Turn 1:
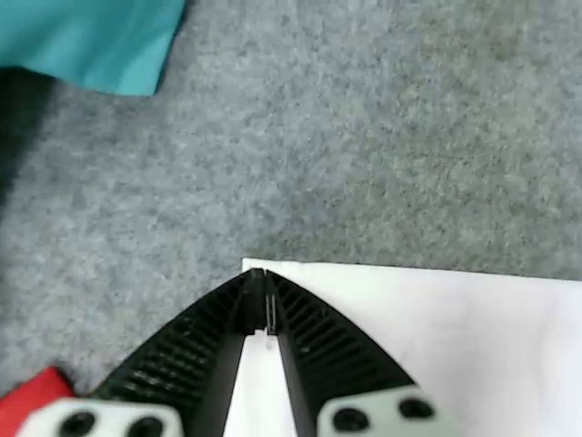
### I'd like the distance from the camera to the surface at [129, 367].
8.6 centimetres

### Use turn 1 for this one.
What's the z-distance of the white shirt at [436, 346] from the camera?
13.2 centimetres

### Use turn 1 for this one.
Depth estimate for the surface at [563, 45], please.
12.9 centimetres

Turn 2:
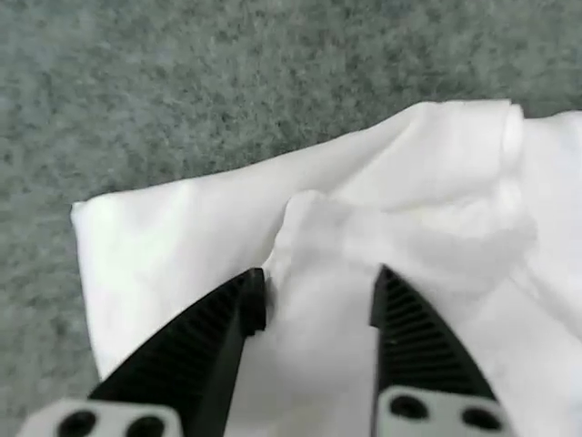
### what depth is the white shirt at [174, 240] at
12.6 centimetres

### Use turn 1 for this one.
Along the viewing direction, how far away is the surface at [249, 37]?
12.4 centimetres

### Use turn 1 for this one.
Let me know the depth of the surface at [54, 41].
9.7 centimetres

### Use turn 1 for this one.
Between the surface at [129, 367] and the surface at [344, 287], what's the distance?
6.8 centimetres

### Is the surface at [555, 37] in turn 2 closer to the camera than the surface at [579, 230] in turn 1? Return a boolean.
false

